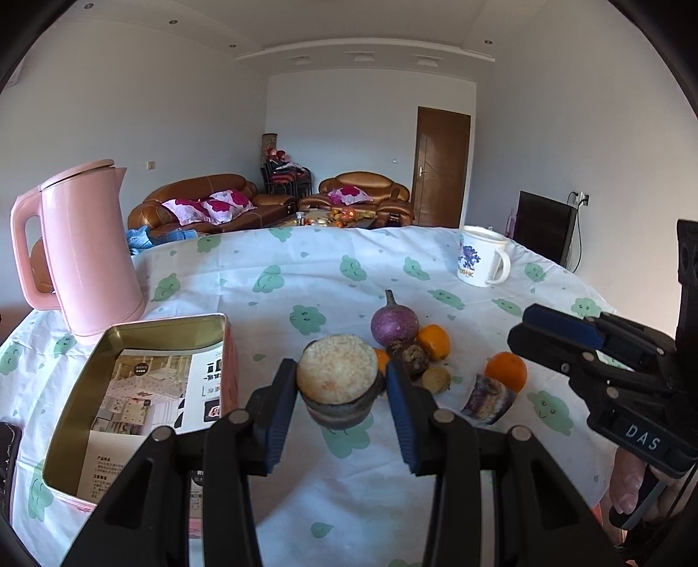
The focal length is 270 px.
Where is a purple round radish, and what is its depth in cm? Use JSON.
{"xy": [393, 322], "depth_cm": 26.7}
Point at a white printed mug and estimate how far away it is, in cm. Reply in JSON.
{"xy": [480, 253], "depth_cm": 41.7}
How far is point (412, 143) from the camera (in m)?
3.638
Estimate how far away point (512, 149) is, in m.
2.240
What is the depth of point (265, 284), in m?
0.402
